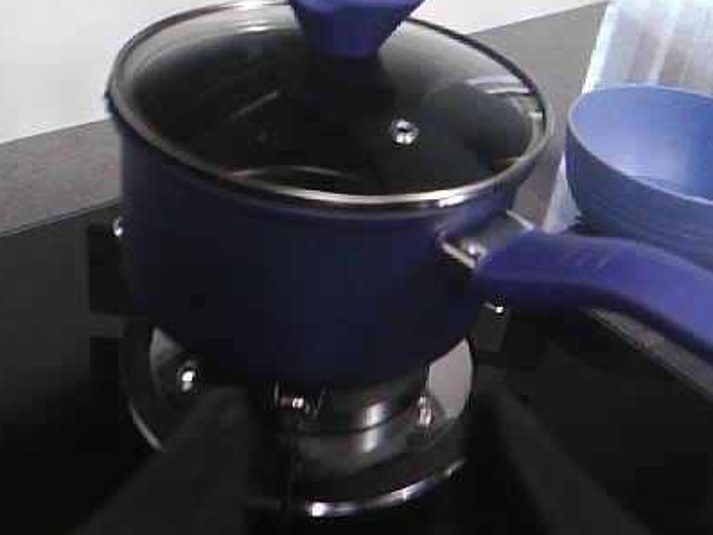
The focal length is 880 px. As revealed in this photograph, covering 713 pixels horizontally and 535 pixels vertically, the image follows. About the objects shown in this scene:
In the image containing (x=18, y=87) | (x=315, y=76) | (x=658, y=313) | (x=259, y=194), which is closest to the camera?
(x=658, y=313)

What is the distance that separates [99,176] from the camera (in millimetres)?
536

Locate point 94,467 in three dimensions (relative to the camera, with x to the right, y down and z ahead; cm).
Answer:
(-10.6, 8.0, 36.8)

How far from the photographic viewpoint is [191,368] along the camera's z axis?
39.8 cm

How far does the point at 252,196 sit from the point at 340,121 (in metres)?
0.046

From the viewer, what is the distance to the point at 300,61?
0.329 m

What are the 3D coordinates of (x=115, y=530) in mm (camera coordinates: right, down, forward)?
(-22, 24, 85)

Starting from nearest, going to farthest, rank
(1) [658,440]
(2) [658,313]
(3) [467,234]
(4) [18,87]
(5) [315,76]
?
(2) [658,313] → (3) [467,234] → (5) [315,76] → (1) [658,440] → (4) [18,87]

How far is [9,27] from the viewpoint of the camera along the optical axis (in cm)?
51.6

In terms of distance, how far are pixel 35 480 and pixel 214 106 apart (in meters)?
0.168

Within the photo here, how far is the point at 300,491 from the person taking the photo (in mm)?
355

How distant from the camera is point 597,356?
1.469 feet

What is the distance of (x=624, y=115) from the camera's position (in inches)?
22.54

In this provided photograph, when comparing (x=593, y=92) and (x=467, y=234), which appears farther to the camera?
(x=593, y=92)

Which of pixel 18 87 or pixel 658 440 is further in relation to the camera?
pixel 18 87

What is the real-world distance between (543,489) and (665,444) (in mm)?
345

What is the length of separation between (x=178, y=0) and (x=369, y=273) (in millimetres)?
358

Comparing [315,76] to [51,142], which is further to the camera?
[51,142]

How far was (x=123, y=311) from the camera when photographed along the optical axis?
0.417 meters

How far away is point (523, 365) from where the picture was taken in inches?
16.78

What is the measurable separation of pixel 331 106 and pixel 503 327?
0.582 feet

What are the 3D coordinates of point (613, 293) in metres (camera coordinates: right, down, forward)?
(0.073, 0.007, 0.254)

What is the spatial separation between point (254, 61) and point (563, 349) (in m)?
0.219
